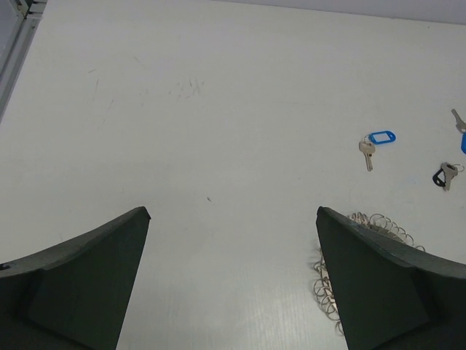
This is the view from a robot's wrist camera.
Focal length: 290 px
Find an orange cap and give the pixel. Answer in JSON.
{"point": null}
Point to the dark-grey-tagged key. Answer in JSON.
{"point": [443, 175]}
